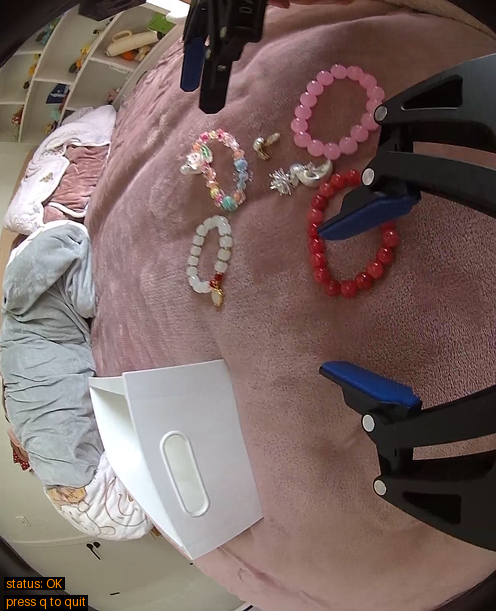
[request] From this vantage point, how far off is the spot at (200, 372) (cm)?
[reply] About 18.9cm
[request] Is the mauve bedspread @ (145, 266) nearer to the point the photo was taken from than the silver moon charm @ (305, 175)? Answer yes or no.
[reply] No
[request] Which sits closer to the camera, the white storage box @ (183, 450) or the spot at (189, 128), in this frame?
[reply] The white storage box @ (183, 450)
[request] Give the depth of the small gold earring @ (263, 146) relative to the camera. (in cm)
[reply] About 15.1cm
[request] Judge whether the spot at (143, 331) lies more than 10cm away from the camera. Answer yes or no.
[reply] Yes
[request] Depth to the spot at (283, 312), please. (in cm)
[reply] About 15.7cm
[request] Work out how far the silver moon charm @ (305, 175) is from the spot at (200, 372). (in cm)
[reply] About 17.3cm
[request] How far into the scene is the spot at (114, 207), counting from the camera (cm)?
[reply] About 37.0cm
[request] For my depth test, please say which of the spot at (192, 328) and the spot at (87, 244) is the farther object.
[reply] The spot at (87, 244)
